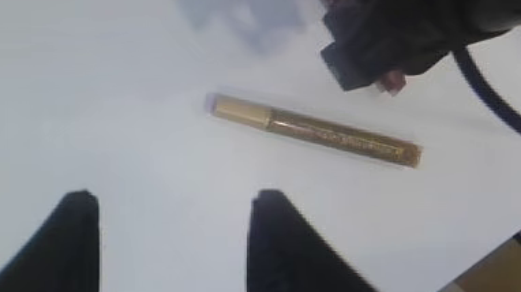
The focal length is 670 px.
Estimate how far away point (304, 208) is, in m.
0.397
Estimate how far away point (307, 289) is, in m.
0.085
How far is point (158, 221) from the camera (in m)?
0.383
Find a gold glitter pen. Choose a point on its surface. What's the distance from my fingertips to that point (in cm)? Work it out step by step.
Where the fingertips would meet: pixel (176, 237), depth ≈ 12.0 cm
Gold glitter pen: pixel (266, 118), depth ≈ 38.4 cm
Forward = object depth - fingertip depth = 38.4 - 12.0 = 26.4 cm
Right of the fingertips ≈ 5.7 cm
Down from the fingertips ≈ 0.1 cm
Distance = √(forward² + right² + down²) = √(26.4² + 5.7² + 0.1²) = 27.0 cm
